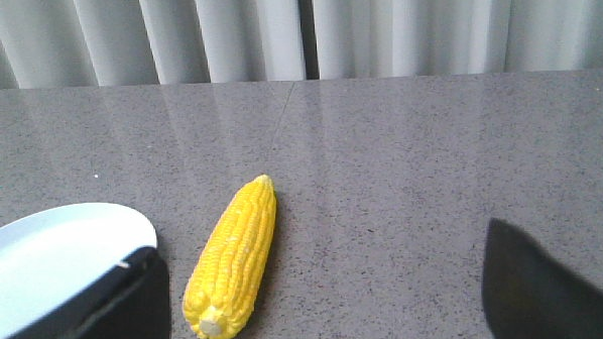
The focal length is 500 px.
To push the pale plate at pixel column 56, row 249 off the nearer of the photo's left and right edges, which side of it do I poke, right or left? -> right
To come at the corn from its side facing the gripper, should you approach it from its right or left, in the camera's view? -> right
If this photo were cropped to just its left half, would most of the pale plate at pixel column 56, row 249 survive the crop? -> yes
